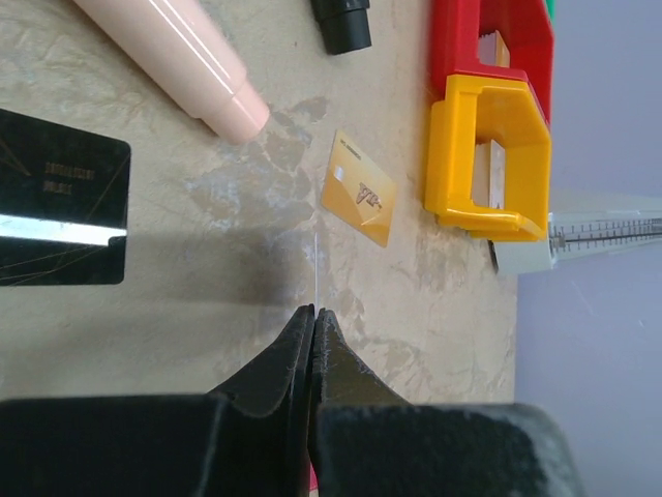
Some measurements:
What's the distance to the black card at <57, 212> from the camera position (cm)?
Close to 13.3 centimeters.

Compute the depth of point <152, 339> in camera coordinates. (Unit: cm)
Roughly 16.0 centimeters.

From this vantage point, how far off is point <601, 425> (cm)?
I'd say 61.3 centimeters.

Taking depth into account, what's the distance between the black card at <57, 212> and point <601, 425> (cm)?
roughly 74.7 centimeters

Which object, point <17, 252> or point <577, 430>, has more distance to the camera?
The farther one is point <577, 430>.

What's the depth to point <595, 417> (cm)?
The depth is 61.8 centimeters.

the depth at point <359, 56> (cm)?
Roughly 27.8 centimeters from the viewpoint.

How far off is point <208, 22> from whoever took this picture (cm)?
It's roughly 14.6 centimeters from the lens.

